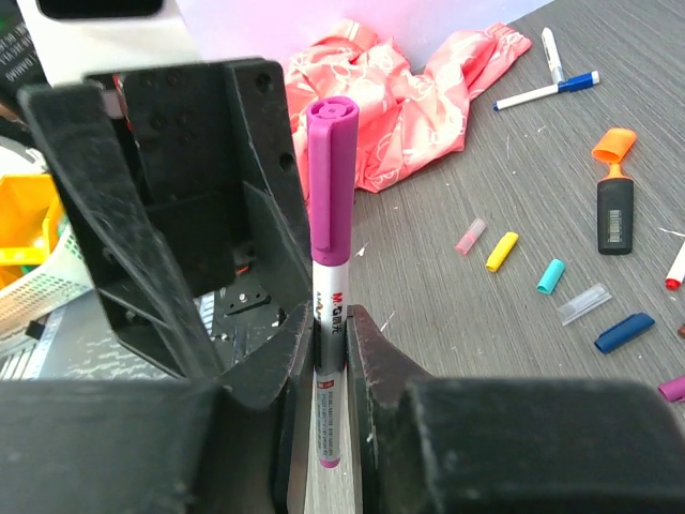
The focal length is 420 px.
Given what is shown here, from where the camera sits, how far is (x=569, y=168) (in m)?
0.42

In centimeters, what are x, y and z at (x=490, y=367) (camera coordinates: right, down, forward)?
(12.8, 8.8, 34.9)

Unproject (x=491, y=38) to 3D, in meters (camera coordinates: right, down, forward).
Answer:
(0.201, -0.290, 0.540)

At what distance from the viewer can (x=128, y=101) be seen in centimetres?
15.0

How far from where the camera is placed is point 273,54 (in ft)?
2.26

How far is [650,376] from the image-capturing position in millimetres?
294

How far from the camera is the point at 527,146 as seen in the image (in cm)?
46.5

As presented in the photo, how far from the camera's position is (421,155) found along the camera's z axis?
1.645 ft

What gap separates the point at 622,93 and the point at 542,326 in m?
0.28

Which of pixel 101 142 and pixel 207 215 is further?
pixel 207 215

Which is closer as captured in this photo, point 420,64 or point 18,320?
point 420,64

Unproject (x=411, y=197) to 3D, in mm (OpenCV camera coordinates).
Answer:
(90, -77, 505)

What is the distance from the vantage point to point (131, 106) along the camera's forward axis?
0.15 metres

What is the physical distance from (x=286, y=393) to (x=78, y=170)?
4.35 inches

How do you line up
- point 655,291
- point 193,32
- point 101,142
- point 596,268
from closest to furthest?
point 101,142 → point 655,291 → point 596,268 → point 193,32

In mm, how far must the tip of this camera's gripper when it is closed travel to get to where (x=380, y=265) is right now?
324

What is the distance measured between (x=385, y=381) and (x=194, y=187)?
13.1 centimetres

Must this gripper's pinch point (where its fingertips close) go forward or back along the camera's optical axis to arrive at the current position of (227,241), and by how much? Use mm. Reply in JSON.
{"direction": "forward", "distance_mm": 44}

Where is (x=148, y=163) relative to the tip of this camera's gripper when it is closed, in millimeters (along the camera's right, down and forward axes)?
(-71, -56, 13)

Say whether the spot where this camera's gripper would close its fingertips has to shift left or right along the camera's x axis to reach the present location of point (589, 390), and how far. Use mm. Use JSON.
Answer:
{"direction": "right", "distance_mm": 23}

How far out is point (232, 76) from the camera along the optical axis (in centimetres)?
15.9

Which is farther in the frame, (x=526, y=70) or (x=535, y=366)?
(x=526, y=70)

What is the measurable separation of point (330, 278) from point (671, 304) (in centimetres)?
32.0

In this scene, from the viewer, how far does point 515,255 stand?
1.302 ft

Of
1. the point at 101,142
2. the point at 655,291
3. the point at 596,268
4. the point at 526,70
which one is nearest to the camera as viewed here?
the point at 101,142

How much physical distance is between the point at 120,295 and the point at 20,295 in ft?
2.24

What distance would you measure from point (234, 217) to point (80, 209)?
0.07m
